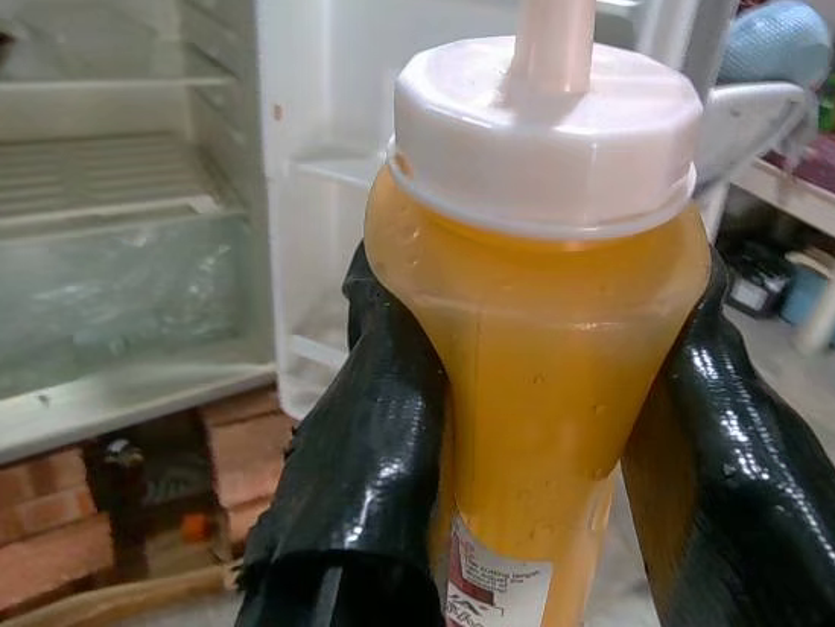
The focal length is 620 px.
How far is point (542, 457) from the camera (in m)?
0.077
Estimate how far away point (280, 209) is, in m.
0.645
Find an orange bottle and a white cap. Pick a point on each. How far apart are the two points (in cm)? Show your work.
Orange bottle: pixel (536, 230), depth ≈ 6.0 cm
White cap: pixel (536, 136), depth ≈ 5.7 cm
Gap across the image ≈ 0.9 cm
Depth gap = 6.0 − 5.7 = 0.3 cm
Total distance = √(gap across the image² + depth gap²) = √(0.9² + 0.3²) = 0.9 cm
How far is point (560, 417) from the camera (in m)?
0.072
